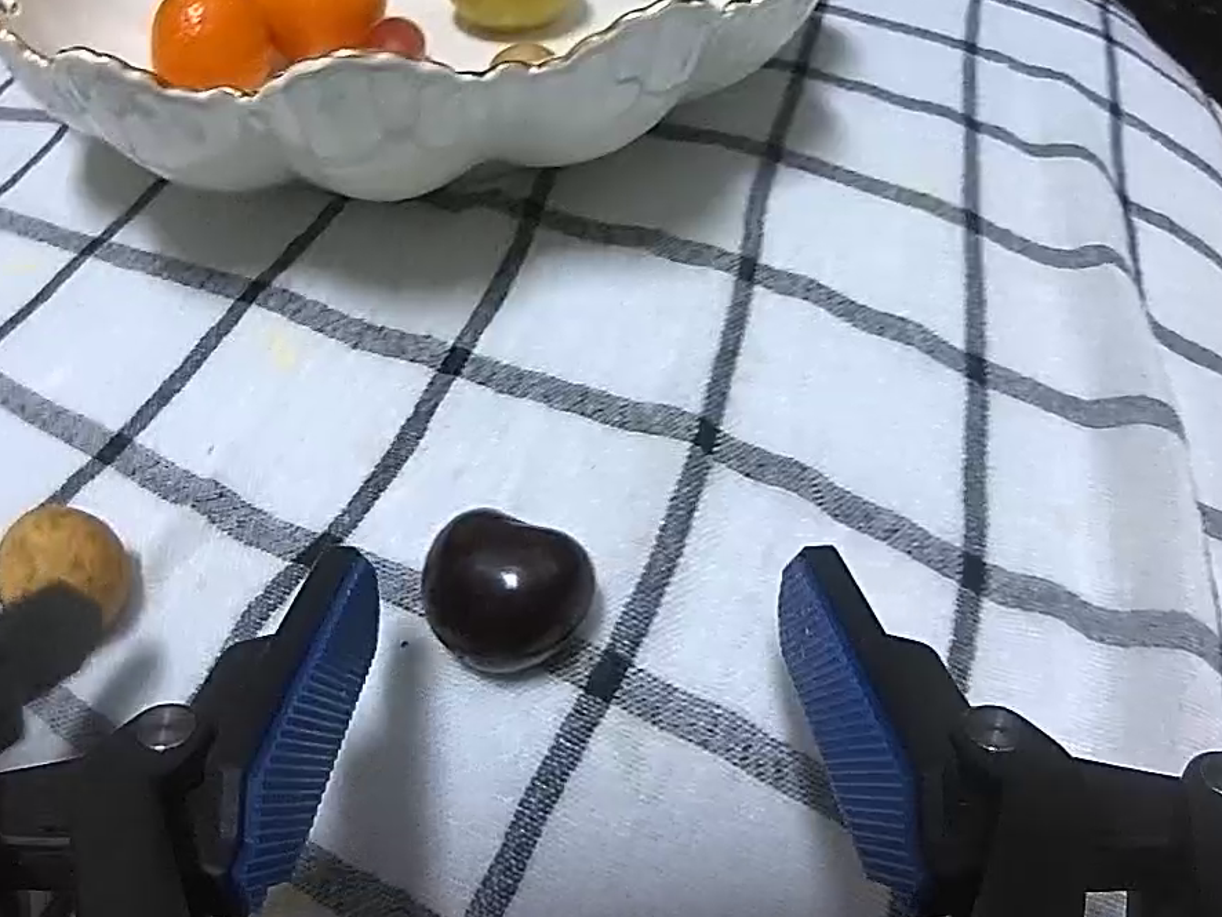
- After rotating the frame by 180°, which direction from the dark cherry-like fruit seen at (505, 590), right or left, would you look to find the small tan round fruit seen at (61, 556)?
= right
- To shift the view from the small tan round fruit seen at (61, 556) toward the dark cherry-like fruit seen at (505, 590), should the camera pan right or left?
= right
